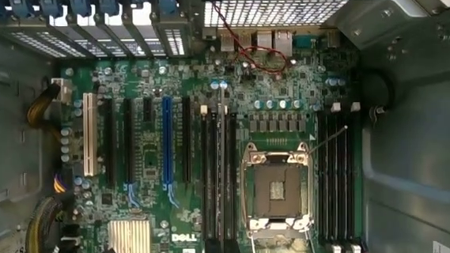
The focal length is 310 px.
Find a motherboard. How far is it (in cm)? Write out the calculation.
Location: (185, 151)
Edges: (66, 170), (360, 162)
Size in pixels = sqrt((360 - 66)^2 + (170 - 162)^2) = 294 px
Real size ≈ 31.3 cm
Distance from the camera = focal length * real size / size in pixels = 310 * 31.3 / 294 = 33.0 cm
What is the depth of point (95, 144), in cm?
32.8
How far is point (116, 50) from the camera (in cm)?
30.7
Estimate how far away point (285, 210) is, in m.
0.33
